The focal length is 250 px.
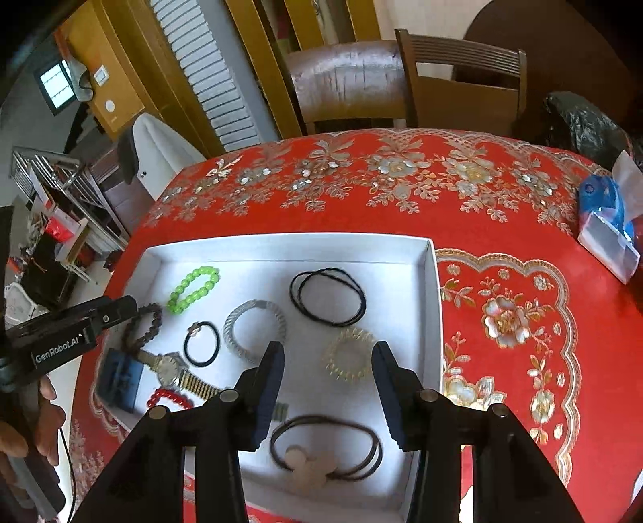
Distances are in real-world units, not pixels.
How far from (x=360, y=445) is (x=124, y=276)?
414 mm

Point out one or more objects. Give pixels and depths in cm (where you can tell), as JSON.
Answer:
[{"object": "black bag", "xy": [583, 125]}, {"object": "pale pendant", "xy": [309, 472], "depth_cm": 13.9}, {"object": "bracelet", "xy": [194, 289]}, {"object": "gold coil ring", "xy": [348, 359]}, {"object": "cord", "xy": [328, 297]}]

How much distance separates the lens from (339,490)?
130mm

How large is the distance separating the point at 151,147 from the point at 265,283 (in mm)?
697

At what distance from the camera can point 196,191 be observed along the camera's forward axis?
0.373m

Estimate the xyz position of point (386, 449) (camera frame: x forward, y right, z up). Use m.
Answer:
(0.139, 0.043, -0.112)

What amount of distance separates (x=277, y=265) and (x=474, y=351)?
0.629 ft

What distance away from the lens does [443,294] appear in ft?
0.618

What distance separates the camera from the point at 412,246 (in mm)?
188

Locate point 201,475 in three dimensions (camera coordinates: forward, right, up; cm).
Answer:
(4.2, -3.0, -4.7)

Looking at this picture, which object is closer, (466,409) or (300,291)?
(466,409)

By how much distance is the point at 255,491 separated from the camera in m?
0.136

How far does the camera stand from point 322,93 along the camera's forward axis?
602mm

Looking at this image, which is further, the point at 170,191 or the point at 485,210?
the point at 170,191

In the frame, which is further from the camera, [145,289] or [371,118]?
[371,118]

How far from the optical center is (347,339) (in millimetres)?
186

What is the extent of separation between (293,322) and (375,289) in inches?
2.87

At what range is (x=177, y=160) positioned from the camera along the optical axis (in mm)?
600
